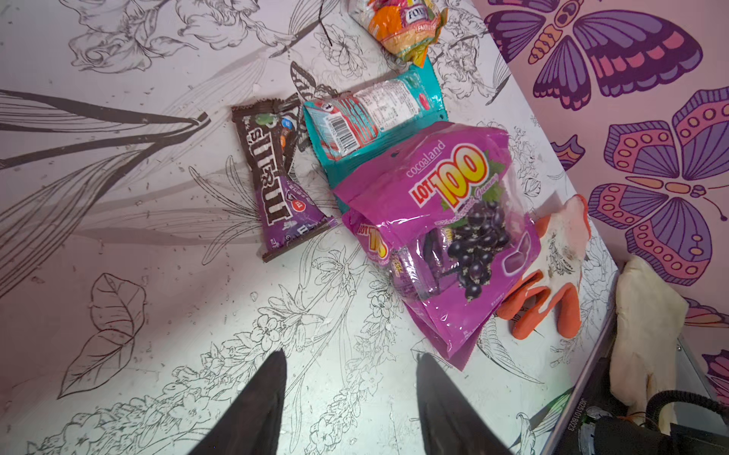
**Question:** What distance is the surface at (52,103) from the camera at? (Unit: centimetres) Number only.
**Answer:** 17.4

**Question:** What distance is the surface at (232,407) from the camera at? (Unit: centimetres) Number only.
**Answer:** 6.5

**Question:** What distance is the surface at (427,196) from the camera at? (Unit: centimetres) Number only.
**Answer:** 17.7

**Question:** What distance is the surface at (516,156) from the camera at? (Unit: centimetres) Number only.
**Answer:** 37.4

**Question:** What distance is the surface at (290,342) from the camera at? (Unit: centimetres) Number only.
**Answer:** 20.0

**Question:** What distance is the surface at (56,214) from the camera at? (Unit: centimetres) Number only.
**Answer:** 16.2

